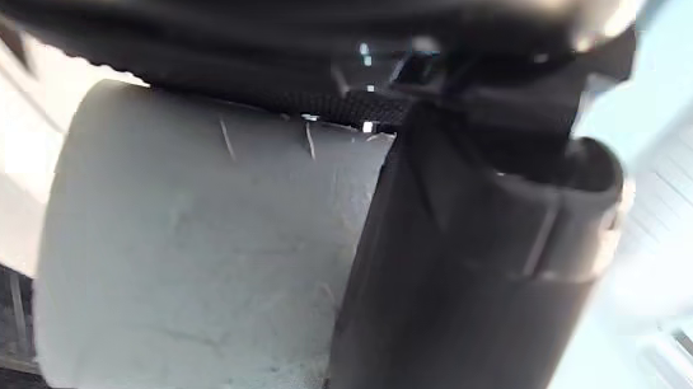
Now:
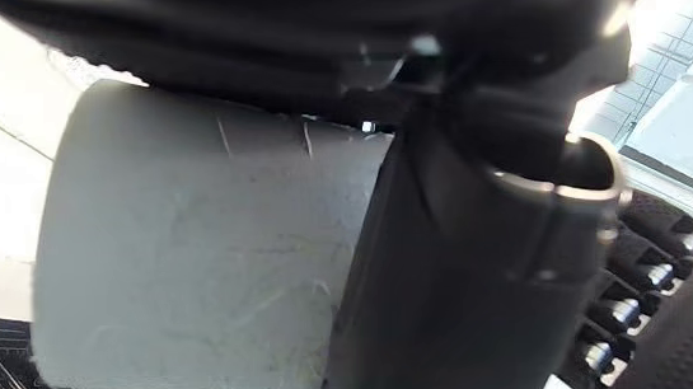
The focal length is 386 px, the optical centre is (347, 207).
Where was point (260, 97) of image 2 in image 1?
on the gripper
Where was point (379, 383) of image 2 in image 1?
on the gripper
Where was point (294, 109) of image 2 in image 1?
on the gripper
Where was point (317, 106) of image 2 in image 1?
on the gripper
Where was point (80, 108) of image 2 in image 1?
on the gripper
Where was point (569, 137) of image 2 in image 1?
on the gripper
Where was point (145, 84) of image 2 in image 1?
on the gripper
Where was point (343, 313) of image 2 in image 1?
on the gripper
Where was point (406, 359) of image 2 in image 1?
on the gripper
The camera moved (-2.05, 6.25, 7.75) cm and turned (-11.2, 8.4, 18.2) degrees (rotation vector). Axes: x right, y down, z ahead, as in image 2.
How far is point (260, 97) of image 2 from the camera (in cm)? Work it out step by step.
In image 1: it moves with the camera, so can't triangulate
Depth by eye: about 7.2 cm
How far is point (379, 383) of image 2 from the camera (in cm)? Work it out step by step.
In image 1: it moves with the camera, so can't triangulate
Depth by eye: about 6.8 cm
